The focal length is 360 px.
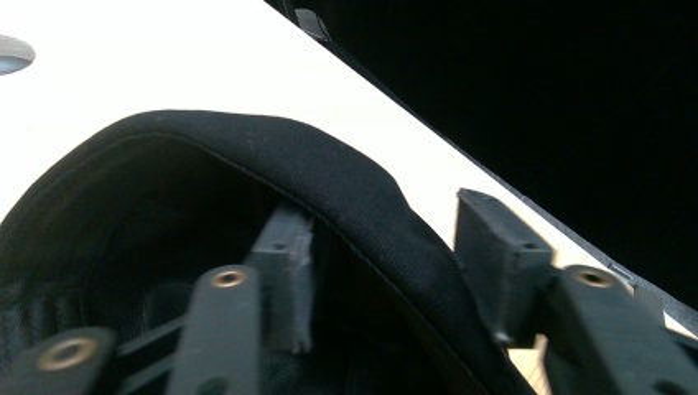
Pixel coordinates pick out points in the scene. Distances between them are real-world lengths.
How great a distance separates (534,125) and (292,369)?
1110 millimetres

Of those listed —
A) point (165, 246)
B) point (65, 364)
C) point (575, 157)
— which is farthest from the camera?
point (575, 157)

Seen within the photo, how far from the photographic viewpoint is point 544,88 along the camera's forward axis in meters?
0.998

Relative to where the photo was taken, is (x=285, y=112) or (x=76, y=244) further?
(x=285, y=112)

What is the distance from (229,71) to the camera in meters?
0.306

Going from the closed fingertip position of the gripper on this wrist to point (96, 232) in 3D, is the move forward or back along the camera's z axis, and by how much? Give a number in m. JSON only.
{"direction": "forward", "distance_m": 0.033}

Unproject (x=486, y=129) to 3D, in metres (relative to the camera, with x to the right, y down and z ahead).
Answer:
(0.451, -0.226, 1.172)

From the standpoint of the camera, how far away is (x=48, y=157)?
0.206 m

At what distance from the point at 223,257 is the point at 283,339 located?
116 mm

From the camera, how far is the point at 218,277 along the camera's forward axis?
7.0 cm

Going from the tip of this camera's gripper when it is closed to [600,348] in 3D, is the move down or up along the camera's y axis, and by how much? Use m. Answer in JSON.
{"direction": "down", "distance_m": 0.020}

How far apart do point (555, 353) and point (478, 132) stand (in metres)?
1.217

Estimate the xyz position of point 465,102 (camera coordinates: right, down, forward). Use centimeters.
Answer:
(38.0, -31.2, 117.1)

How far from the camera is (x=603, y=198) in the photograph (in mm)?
1051

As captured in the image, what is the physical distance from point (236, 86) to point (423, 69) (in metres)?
1.033

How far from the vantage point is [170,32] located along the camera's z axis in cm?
31.7

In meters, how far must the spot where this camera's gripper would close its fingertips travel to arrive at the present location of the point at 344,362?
0.107

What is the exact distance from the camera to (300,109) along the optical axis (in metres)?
0.301

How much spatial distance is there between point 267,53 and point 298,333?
0.317 meters

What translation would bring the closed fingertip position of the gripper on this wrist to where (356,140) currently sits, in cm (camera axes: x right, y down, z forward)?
(-0.4, -4.9, 18.4)

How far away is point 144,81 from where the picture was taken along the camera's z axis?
0.880 feet

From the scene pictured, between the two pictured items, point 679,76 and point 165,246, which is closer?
point 165,246

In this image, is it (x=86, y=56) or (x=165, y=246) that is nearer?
(x=165, y=246)

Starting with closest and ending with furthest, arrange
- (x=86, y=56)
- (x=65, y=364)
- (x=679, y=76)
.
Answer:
(x=65, y=364), (x=86, y=56), (x=679, y=76)

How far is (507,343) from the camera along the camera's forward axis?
0.257 ft

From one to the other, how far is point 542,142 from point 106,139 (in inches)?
46.84

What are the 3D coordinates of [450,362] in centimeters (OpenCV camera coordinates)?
(2.3, 3.7, 8.0)
